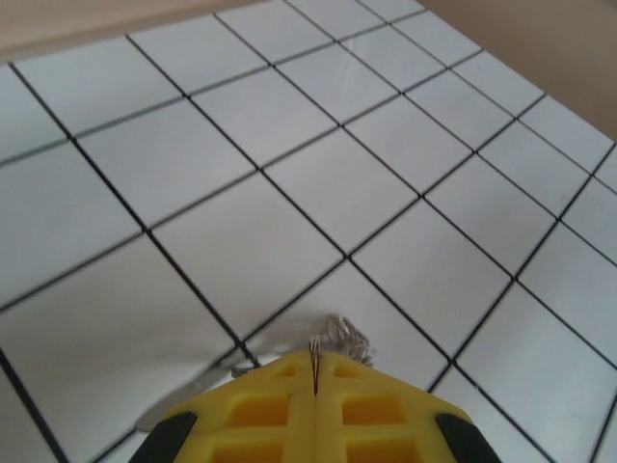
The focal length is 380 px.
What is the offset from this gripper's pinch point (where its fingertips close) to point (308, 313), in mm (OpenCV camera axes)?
(0, 18, 157)

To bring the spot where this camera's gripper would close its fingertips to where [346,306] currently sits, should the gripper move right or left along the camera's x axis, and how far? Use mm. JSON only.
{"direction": "right", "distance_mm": 26}

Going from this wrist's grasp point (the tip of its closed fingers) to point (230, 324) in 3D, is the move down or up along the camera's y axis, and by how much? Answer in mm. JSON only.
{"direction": "down", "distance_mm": 22}

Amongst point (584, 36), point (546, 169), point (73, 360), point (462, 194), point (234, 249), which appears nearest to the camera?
point (73, 360)

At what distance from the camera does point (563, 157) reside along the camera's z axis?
41.3cm

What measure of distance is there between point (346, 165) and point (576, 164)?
10.69 inches

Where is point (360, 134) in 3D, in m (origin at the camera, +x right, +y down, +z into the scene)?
(0.050, -0.093, 0.357)

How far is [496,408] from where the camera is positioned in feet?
0.804

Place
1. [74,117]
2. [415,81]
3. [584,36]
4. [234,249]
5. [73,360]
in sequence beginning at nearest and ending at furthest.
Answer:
[73,360]
[234,249]
[74,117]
[415,81]
[584,36]

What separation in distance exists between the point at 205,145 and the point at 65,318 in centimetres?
16.2

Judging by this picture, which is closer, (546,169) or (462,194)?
(462,194)

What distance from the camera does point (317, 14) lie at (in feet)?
1.500

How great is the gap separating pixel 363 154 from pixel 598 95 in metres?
0.378

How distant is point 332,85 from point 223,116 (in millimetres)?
124

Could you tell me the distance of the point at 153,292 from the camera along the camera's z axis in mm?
235

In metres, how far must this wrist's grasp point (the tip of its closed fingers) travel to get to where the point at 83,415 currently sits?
0.163

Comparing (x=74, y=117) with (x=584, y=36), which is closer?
(x=74, y=117)

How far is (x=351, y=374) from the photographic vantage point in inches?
3.10

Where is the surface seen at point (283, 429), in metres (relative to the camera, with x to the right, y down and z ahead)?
(-0.004, 0.031, 0.060)

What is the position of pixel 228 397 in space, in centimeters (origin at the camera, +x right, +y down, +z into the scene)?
(-1.4, 3.0, 7.0)

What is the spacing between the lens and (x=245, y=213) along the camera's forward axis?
0.922ft

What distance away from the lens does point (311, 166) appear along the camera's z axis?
0.321m

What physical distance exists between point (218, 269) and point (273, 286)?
3.8 cm

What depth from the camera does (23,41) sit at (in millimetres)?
329

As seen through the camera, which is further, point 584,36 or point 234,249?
point 584,36

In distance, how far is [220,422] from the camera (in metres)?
0.063

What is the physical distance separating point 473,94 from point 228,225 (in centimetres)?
33.9
